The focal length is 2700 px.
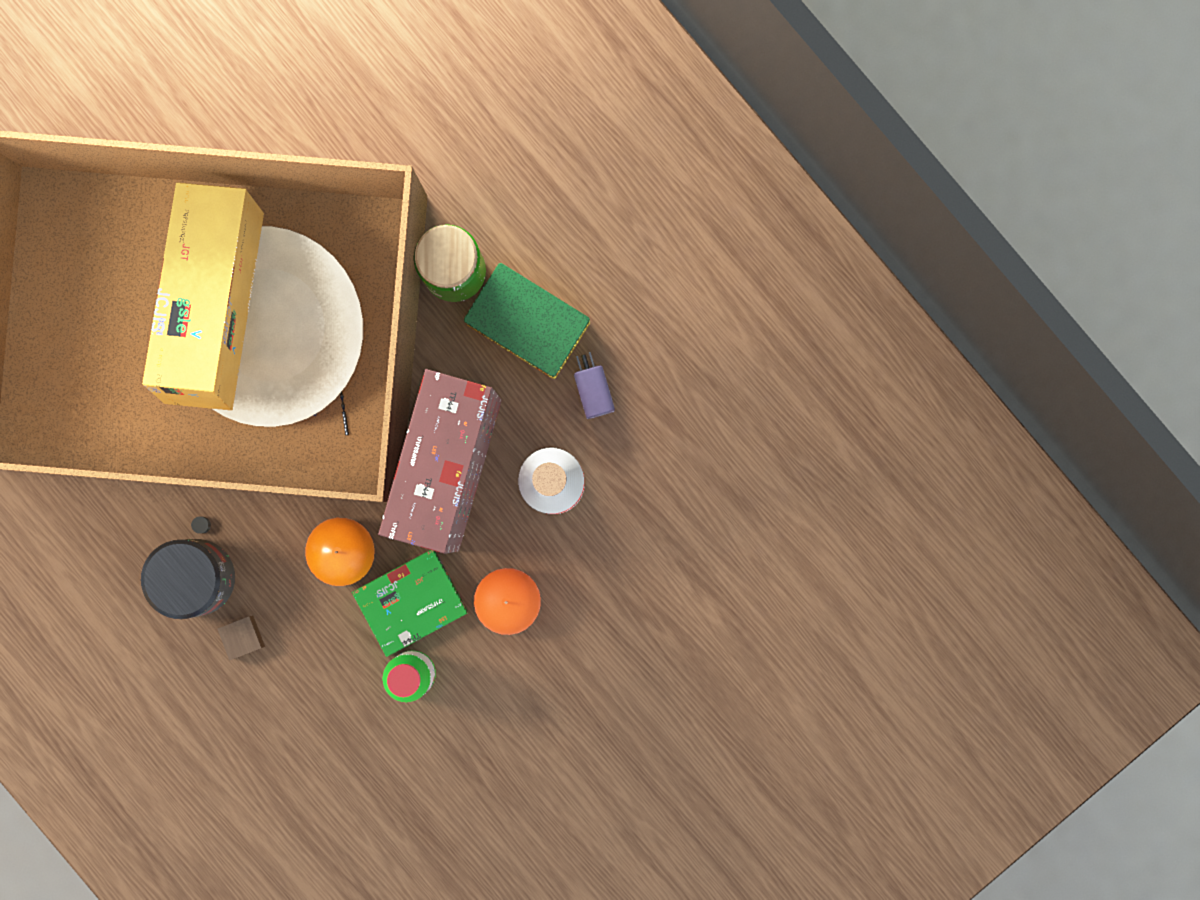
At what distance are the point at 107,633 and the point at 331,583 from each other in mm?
230

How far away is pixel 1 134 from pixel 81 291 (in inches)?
9.86

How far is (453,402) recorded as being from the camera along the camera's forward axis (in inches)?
93.61

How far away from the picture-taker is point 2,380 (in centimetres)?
261.2

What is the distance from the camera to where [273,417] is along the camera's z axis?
2580 mm

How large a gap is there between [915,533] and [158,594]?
725 mm

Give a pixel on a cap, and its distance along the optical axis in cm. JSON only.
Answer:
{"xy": [201, 525], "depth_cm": 259.3}

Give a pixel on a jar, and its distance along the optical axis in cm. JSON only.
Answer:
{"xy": [450, 263], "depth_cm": 247.1}

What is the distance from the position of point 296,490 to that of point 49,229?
0.428 meters

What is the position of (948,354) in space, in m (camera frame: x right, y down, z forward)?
(0.338, -0.093, 2.615)

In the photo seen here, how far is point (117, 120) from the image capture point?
2.622m

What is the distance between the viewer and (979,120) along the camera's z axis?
323.8 centimetres

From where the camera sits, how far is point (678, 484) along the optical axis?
2612 millimetres

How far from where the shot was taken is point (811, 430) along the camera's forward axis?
2.613m

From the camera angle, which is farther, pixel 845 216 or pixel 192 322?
pixel 845 216

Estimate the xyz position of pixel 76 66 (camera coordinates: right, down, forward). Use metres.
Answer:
(-0.509, -0.373, 2.623)

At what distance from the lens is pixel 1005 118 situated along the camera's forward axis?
3238 millimetres
